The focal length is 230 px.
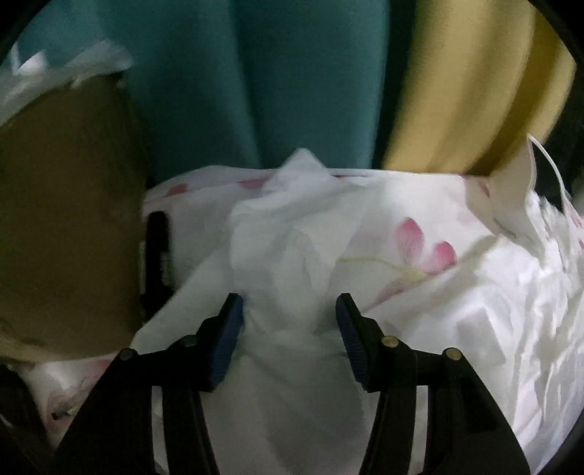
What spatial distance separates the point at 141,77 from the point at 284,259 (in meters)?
0.175

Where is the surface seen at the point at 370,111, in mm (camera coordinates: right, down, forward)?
(69, -109, 159)

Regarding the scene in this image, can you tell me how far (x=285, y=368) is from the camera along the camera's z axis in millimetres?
100

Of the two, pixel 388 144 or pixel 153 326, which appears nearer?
pixel 153 326

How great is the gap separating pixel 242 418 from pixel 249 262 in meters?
0.087

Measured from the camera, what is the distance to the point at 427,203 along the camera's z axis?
0.596 ft

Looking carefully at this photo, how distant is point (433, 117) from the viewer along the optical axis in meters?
0.148

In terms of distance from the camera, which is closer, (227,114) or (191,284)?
(191,284)

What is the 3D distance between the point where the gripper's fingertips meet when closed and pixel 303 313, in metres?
0.016

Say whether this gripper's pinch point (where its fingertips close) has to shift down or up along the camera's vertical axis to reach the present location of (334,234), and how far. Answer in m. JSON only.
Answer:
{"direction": "up", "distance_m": 0.039}

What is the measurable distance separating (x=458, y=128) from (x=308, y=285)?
20.7 centimetres

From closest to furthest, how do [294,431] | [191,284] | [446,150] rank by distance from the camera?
1. [294,431]
2. [191,284]
3. [446,150]

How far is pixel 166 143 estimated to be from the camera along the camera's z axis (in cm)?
16.4

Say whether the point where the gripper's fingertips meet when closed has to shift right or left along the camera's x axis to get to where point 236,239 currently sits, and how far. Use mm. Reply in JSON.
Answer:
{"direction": "left", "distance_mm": 32}

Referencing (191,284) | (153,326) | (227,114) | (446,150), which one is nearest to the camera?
(153,326)

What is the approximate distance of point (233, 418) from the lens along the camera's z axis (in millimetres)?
81

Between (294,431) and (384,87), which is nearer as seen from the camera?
(294,431)

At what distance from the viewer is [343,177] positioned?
195 mm

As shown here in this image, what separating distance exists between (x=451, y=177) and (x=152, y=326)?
12.52 inches

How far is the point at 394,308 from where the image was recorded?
0.402 feet

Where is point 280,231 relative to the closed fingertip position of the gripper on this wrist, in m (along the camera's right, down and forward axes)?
(-0.005, -0.040, 0.012)

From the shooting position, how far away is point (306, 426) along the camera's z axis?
81mm

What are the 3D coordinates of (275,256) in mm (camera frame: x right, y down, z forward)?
(-8, 9, 131)

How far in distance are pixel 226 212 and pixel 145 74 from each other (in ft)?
0.432

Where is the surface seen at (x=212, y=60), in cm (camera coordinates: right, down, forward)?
(-4.8, -11.4, 10.2)

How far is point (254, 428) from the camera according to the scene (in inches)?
3.10
